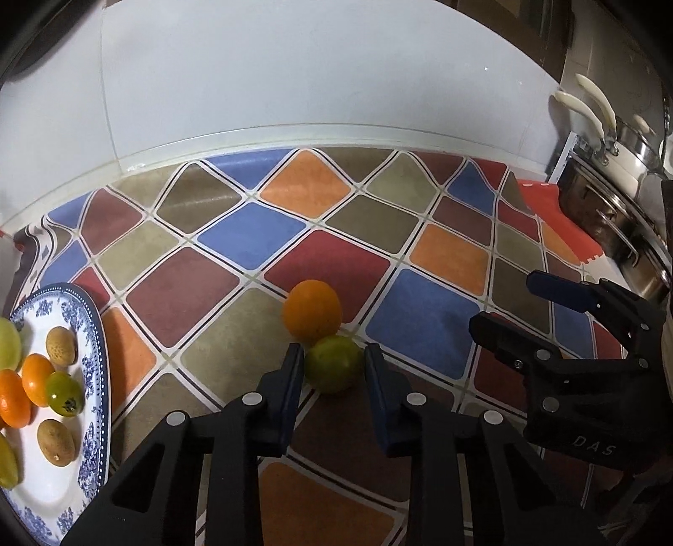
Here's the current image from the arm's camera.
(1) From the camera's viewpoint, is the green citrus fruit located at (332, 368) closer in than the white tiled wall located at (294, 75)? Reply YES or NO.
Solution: YES
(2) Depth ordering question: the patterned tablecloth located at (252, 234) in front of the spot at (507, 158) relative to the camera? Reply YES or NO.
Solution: YES
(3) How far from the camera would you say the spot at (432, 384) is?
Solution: 132 millimeters
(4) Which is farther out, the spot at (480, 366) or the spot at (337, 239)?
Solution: The spot at (337, 239)
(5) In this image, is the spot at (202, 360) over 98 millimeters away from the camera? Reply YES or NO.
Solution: YES
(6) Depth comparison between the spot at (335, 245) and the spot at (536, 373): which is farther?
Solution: The spot at (335, 245)
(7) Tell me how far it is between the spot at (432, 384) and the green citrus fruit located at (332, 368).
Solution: 63 millimeters
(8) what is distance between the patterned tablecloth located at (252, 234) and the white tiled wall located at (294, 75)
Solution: 165 millimeters
